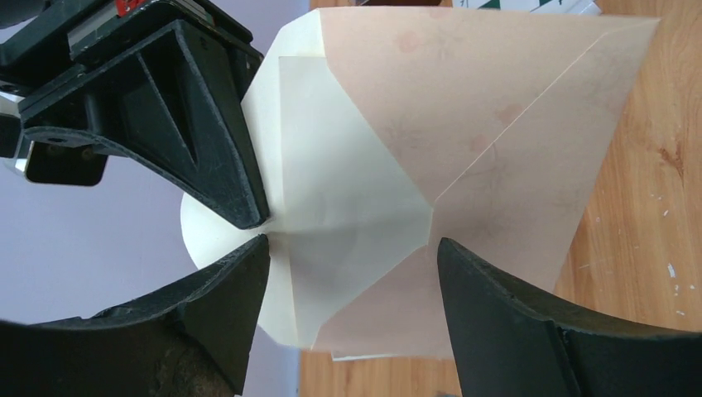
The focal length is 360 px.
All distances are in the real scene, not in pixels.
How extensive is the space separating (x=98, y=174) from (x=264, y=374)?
0.465 m

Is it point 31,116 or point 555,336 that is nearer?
point 555,336

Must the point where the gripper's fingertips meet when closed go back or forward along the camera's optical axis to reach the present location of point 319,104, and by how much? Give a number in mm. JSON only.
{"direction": "back", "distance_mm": 21}

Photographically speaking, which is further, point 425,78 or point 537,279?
point 537,279

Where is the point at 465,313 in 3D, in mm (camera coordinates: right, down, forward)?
(34, 35, 113)

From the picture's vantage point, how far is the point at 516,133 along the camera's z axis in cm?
12.8

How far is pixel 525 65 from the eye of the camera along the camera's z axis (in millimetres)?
121

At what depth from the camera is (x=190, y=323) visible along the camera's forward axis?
0.251ft

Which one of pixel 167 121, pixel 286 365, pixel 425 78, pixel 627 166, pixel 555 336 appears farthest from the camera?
pixel 286 365

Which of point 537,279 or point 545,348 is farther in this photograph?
point 537,279

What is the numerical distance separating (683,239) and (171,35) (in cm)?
31.0

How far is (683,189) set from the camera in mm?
232

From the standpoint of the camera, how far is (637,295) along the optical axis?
0.246 metres

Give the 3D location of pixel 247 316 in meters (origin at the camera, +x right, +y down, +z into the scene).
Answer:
(-0.036, 0.038, 0.118)

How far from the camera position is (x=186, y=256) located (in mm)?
536

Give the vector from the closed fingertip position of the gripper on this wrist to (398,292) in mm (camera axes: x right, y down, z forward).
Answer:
(19, 21, 2)

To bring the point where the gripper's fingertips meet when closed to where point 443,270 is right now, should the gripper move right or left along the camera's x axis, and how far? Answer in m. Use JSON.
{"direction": "right", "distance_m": 0.035}

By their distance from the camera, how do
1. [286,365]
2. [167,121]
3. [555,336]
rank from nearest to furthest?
1. [555,336]
2. [167,121]
3. [286,365]

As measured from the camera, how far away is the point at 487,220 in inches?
5.52

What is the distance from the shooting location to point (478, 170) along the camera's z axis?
0.133 metres

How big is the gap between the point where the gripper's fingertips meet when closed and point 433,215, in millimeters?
35

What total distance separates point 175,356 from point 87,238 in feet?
1.677

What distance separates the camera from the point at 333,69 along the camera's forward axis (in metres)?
0.125

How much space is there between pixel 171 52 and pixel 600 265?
0.304 metres

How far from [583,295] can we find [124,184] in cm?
55.9

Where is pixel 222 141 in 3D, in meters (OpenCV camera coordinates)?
(-0.052, -0.023, 0.137)

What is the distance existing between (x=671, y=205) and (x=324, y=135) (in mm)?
247
